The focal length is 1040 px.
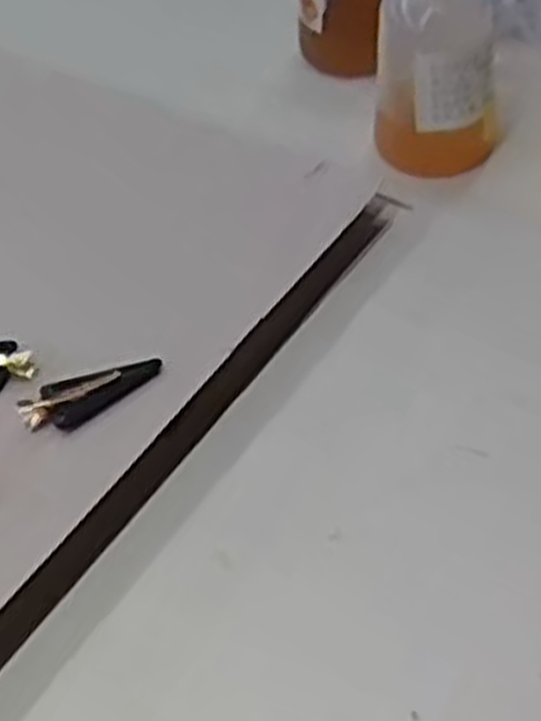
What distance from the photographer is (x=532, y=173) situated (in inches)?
21.24

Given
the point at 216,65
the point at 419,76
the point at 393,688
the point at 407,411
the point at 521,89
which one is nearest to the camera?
the point at 393,688

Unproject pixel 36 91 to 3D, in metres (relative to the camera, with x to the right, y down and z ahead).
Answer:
(-0.124, -0.143, 0.550)

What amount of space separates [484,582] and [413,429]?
0.079 m

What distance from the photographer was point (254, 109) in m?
0.651

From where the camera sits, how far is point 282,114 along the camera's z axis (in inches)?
24.91

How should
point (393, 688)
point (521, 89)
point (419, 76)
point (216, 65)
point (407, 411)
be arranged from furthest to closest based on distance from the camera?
point (216, 65) > point (521, 89) > point (419, 76) > point (407, 411) > point (393, 688)

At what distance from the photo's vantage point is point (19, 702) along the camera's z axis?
1.231ft

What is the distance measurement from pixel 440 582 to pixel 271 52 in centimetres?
38.7

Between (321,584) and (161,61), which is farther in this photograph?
(161,61)

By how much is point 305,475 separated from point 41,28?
0.453 metres

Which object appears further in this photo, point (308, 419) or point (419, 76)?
point (419, 76)

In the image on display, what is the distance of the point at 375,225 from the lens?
54.0 centimetres

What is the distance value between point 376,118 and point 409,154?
26 mm

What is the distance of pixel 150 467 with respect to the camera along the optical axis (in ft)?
1.416

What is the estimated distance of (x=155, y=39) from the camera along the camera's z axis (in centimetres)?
70.4

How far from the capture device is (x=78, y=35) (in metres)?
0.729

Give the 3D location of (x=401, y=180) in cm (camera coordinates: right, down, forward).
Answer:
(7.0, -9.7, 55.3)

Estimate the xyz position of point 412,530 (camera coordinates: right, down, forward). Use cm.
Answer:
(5.6, 6.7, 41.4)

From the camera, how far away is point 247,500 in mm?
433

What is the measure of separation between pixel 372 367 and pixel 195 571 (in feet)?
0.408

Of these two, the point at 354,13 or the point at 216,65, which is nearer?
the point at 354,13

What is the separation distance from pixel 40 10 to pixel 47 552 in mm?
481
